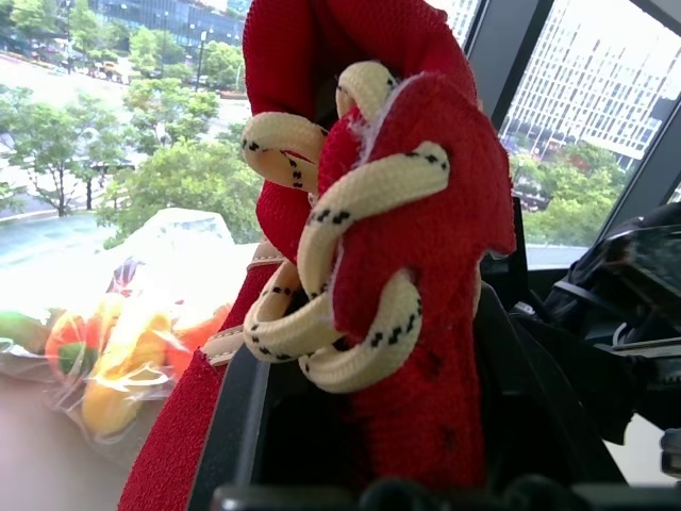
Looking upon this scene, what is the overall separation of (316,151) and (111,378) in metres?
0.291

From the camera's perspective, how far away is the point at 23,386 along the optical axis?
321 mm

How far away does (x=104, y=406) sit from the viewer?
0.283 meters

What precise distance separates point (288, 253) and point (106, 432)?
296mm

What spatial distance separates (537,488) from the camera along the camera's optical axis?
0.185 feet

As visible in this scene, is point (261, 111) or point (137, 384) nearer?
point (261, 111)

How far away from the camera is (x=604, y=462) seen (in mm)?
62

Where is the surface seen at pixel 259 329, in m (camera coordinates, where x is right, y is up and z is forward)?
(-0.012, -0.011, 0.064)

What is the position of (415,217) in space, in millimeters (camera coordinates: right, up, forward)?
(10, 5, 57)

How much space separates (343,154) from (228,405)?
0.042 m

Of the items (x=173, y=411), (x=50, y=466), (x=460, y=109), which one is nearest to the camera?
(x=460, y=109)

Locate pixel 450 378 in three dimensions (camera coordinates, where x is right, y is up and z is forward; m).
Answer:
(0.016, -0.018, 0.060)

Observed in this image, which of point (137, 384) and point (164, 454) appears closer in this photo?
point (164, 454)

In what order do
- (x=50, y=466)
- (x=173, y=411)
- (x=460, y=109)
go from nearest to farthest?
(x=460, y=109) < (x=173, y=411) < (x=50, y=466)

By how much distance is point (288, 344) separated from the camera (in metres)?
0.061

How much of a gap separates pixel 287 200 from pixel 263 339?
0.078 ft

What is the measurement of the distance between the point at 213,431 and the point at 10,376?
336 millimetres

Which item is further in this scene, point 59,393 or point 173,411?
point 59,393

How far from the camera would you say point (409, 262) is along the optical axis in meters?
0.057

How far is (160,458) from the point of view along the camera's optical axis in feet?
0.252

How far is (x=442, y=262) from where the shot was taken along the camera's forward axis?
55 millimetres

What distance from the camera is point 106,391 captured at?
0.939 feet
